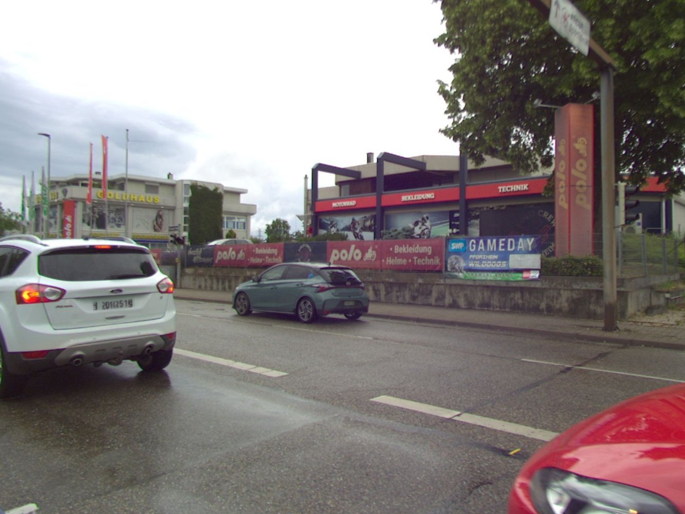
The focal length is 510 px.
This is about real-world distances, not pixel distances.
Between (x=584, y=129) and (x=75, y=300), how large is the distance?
42.5 feet

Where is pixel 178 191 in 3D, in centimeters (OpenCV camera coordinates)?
(-2313, -896, 7378)

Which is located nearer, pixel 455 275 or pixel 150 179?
pixel 455 275

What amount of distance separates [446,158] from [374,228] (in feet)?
30.2

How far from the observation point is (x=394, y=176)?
44844 millimetres

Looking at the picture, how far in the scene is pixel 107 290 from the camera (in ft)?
18.4

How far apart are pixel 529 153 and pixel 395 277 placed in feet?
29.1

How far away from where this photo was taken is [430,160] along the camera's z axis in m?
42.2

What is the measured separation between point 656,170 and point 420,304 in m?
11.5

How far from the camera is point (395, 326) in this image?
38.2 feet

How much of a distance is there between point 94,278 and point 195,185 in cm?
7147

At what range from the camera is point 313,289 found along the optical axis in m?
11.9

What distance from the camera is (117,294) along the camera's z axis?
5.65 meters

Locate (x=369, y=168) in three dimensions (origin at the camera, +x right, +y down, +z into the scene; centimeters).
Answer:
(252, -788, 4626)

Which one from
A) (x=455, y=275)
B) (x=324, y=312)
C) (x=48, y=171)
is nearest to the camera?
(x=324, y=312)

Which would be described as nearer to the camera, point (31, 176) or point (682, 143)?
point (682, 143)

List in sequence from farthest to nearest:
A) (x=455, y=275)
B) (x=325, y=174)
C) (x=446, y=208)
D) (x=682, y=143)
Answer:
(x=325, y=174)
(x=446, y=208)
(x=682, y=143)
(x=455, y=275)

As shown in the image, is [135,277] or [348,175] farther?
[348,175]

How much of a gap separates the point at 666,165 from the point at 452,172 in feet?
80.6

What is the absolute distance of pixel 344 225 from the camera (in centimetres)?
4115

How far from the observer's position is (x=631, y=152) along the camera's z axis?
19.4m

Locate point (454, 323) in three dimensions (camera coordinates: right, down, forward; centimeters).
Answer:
(266, 155, 1207)

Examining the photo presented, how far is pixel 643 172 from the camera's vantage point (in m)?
19.3
